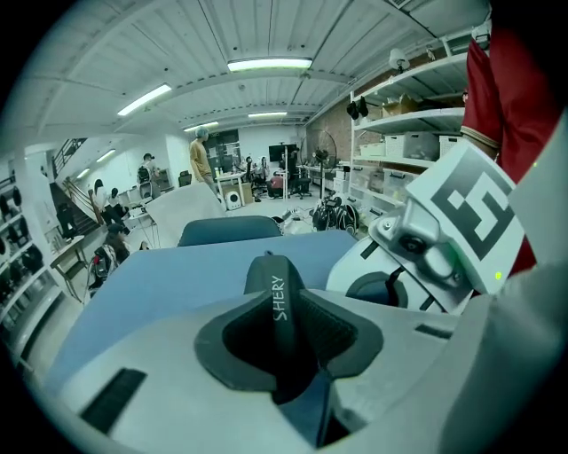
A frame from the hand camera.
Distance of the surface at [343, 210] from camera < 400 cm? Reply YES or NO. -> YES
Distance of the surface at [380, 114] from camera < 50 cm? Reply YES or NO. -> NO
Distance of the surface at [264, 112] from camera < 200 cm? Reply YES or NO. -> NO
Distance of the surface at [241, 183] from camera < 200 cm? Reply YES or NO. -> NO
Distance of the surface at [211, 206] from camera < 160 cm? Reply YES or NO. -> YES
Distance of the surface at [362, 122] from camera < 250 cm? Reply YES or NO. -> YES
